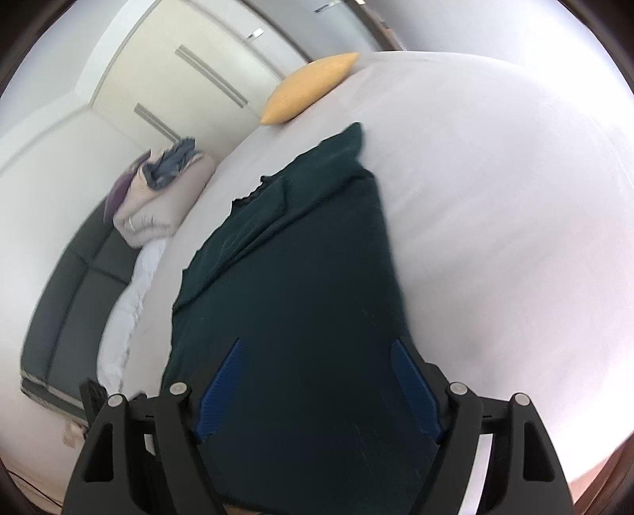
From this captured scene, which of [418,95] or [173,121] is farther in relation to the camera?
[173,121]

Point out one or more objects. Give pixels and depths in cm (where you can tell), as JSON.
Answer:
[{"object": "garment", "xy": [300, 277], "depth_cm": 24.2}, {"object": "dark sofa", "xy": [71, 285]}]

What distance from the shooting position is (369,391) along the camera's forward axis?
0.14 m

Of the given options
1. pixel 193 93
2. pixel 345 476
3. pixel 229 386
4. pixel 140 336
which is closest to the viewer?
pixel 229 386

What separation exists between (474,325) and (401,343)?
58mm

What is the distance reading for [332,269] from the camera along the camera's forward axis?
219 mm

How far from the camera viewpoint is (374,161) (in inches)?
10.69

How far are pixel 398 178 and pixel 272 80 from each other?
2245 millimetres

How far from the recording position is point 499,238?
0.13 metres

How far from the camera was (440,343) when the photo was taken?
0.13 meters

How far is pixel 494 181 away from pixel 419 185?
0.237 feet

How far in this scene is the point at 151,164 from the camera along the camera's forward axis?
1.07 m

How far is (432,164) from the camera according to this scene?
0.672 feet

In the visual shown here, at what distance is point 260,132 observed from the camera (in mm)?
1164

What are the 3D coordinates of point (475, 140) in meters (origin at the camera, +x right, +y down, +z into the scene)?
(0.158, -0.134, 0.181)

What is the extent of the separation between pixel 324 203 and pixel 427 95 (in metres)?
0.26

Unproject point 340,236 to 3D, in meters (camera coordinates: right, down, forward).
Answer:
(0.021, -0.035, 0.233)

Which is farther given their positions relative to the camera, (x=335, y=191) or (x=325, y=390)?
(x=335, y=191)
